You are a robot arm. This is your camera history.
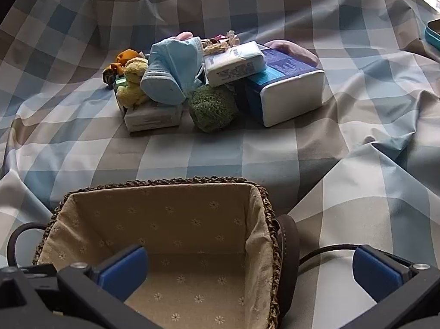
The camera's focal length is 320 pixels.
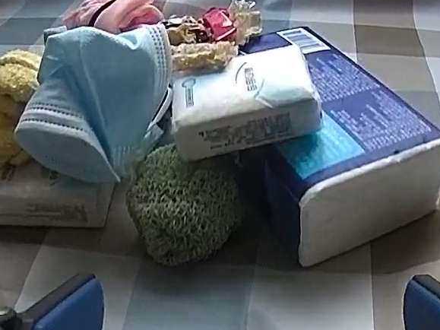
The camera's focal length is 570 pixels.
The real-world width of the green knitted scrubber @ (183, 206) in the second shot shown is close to 59 mm.
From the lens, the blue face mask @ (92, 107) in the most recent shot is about 281 mm away.
